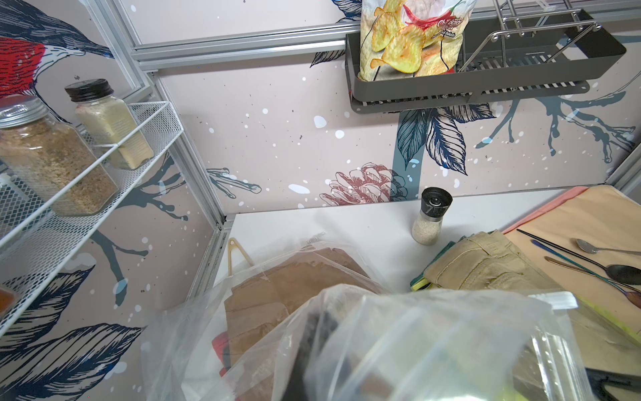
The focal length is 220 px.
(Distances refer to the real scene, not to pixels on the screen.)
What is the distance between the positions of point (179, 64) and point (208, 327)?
0.495m

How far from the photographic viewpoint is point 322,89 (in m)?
0.519

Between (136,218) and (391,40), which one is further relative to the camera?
(136,218)

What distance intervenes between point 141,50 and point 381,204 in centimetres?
64.3

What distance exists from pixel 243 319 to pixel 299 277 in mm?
117

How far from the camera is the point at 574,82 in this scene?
372 mm

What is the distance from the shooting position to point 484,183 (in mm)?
693

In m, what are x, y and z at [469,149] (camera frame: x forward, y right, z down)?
(0.631, 0.422, -0.122)

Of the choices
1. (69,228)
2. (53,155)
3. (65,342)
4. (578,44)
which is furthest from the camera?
(578,44)

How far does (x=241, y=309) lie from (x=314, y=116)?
0.426 m

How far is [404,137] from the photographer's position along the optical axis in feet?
1.988

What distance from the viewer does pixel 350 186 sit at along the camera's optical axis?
69.1 cm

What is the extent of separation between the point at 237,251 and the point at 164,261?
162 millimetres

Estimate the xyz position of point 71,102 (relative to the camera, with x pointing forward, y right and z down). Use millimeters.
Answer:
(338, -374, -132)

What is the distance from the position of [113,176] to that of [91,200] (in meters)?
0.064

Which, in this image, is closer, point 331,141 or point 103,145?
point 103,145

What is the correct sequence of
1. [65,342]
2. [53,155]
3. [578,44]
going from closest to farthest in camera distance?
[53,155]
[65,342]
[578,44]

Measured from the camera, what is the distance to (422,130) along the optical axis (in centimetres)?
59.4

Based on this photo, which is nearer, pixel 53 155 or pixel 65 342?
pixel 53 155

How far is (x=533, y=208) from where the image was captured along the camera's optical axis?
61.6 cm

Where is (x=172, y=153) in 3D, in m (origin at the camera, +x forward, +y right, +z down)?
(0.550, -0.360, -0.097)

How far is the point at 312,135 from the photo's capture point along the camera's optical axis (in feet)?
1.933

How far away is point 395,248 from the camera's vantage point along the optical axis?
1.852 ft
